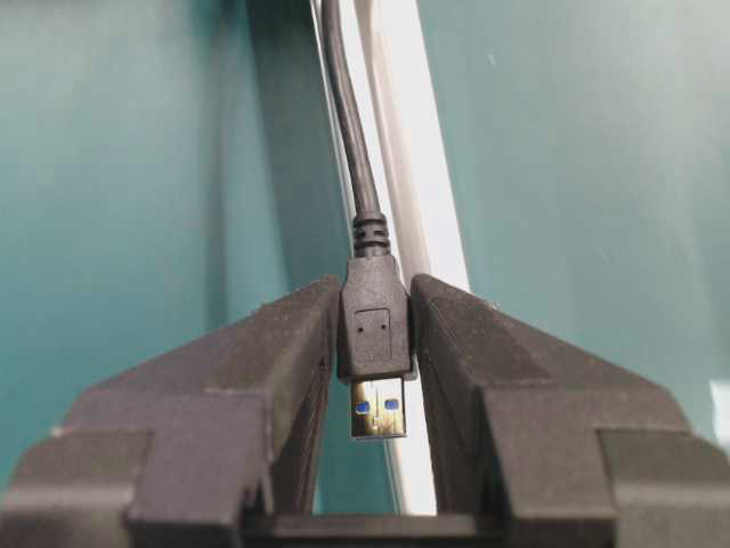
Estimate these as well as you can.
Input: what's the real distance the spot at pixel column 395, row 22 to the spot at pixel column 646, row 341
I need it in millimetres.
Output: Approximately 127 mm.
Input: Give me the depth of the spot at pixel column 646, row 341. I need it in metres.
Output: 0.231 m, roughly.
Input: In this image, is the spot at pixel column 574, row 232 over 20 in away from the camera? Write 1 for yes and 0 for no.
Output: 0
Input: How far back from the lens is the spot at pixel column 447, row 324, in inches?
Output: I'd say 4.0 in.
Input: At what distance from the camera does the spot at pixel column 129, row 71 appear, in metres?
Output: Depth: 0.240 m.
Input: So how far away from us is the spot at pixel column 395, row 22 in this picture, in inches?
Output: The depth is 8.6 in.
